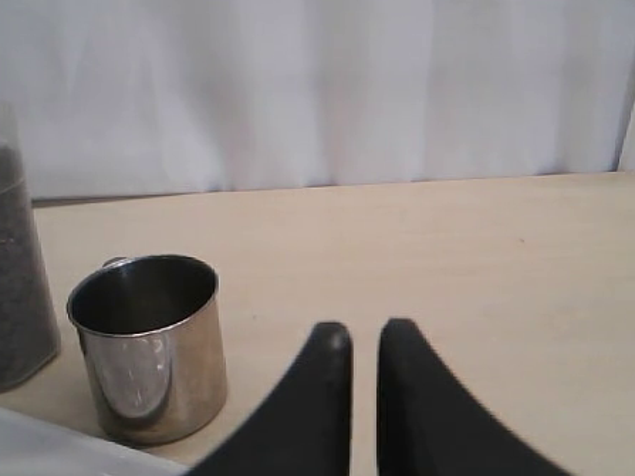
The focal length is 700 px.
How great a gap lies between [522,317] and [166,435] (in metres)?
0.260

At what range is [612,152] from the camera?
2.385 ft

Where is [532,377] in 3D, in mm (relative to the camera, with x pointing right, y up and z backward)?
(138, -89, -450)

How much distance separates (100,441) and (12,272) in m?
0.118

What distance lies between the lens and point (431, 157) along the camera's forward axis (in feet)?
2.353

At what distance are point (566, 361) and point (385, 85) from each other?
0.329 metres

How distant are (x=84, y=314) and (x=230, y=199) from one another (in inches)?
12.48

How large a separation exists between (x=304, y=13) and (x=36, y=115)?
0.906 ft

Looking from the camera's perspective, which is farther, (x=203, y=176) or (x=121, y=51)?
(x=203, y=176)

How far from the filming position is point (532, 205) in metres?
0.675

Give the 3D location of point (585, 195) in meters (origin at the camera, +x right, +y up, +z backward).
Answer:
(0.267, 0.043, -0.690)

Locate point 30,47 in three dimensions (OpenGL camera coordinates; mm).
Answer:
(-263, 175, -651)

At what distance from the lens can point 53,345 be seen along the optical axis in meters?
0.485

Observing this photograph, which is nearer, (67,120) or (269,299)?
(269,299)

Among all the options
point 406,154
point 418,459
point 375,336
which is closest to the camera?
point 418,459

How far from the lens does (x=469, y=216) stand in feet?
2.156

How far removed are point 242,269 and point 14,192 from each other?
206mm

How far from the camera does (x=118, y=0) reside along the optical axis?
632mm

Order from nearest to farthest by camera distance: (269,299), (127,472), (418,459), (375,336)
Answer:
(418,459)
(127,472)
(375,336)
(269,299)

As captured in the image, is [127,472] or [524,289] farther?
[524,289]

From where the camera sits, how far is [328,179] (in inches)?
28.56

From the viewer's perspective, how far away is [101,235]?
64.8cm

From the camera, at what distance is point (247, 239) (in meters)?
0.629
